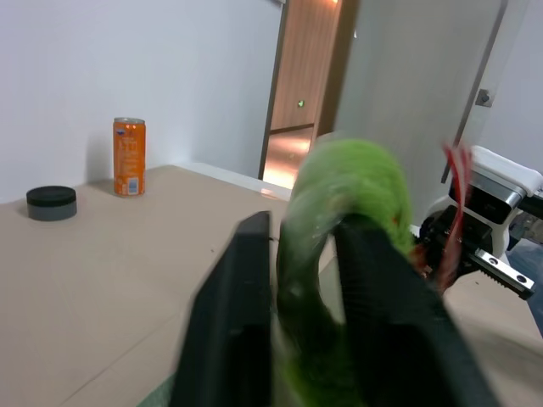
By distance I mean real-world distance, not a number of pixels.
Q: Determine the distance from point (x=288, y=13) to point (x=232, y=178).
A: 27 inches.
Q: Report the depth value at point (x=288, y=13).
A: 44 inches.
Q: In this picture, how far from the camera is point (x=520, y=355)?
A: 14 inches.
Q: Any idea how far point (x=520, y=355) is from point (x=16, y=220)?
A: 26 inches.
